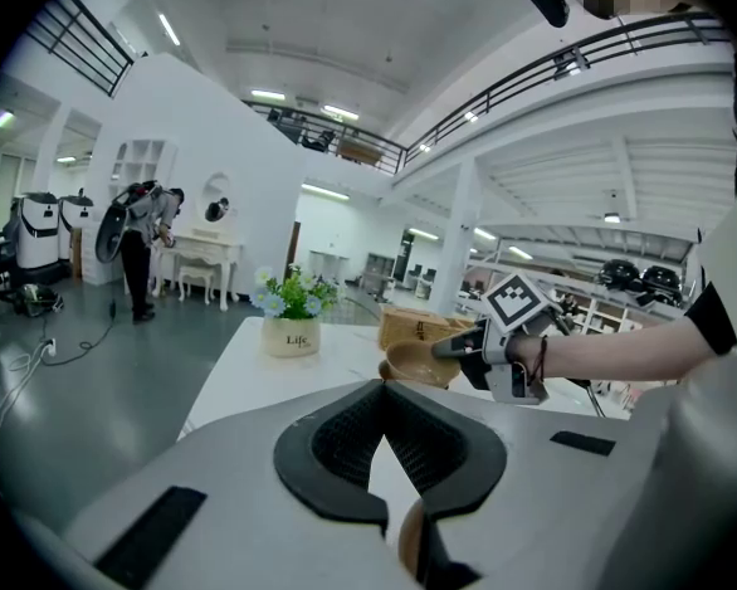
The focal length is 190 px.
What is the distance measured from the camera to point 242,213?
2.06 metres

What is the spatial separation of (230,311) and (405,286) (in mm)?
4880

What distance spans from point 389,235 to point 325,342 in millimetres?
5310

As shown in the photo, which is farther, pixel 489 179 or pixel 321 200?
pixel 321 200

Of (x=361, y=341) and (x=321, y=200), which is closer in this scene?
(x=361, y=341)

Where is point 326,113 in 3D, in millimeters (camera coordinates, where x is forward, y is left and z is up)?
(4938, 1542, 6197)

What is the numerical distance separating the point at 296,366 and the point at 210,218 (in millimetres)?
2671

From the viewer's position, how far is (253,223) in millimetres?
2156

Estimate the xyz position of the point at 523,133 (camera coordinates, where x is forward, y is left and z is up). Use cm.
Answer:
(106.8, -139.1, 145.5)

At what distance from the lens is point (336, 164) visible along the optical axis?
11.675 feet

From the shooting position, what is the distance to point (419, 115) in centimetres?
369.1

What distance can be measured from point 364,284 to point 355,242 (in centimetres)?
121.8

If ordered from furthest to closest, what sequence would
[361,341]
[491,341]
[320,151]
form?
[320,151] → [361,341] → [491,341]

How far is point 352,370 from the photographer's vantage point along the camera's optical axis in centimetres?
36.5

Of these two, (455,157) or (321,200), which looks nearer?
(455,157)

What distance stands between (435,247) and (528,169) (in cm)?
393.8

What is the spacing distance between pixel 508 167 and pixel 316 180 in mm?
4183

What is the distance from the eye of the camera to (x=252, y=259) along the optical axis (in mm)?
2259

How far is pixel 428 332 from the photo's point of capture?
0.47m

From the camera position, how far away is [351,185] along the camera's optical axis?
389.0 cm

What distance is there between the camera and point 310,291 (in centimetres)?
35.2

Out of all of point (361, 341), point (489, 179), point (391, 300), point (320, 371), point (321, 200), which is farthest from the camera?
point (391, 300)

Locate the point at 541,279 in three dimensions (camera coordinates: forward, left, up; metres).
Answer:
(1.097, -1.273, 0.100)
